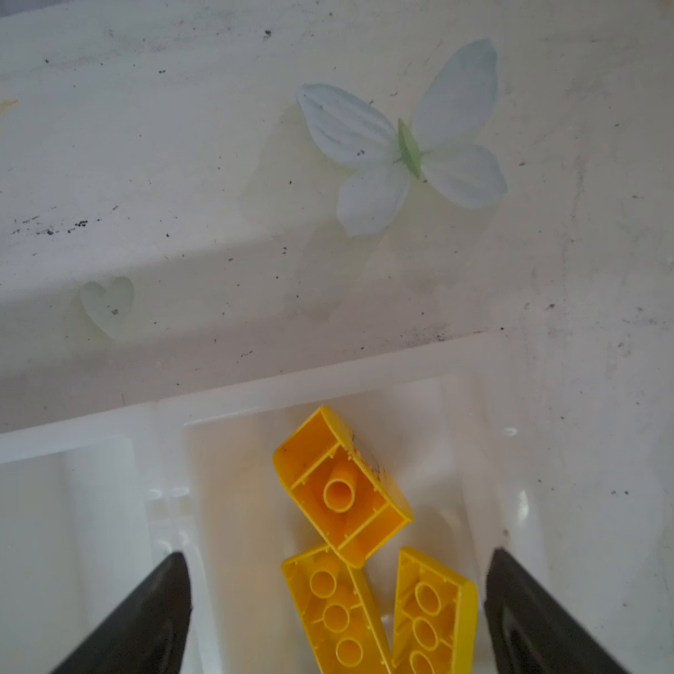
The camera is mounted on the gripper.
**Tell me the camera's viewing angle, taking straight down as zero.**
7 deg

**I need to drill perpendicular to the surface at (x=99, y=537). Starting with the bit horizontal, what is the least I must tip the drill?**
88 deg

